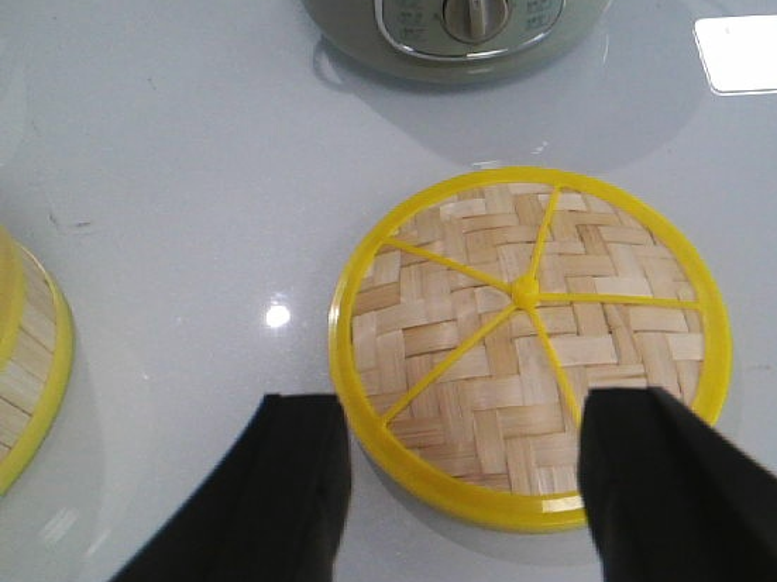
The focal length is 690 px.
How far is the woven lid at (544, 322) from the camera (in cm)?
40.5
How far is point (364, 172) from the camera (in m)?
0.481
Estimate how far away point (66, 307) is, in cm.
42.5
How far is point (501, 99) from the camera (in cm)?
51.5
